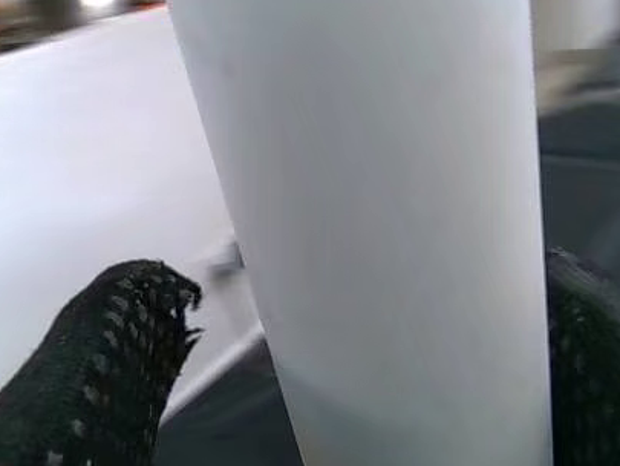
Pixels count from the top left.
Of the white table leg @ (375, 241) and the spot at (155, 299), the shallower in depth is the white table leg @ (375, 241).
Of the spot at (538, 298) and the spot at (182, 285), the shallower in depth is the spot at (538, 298).
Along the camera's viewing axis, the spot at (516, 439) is 7 cm out.
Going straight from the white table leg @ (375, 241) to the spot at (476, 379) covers 2 cm.
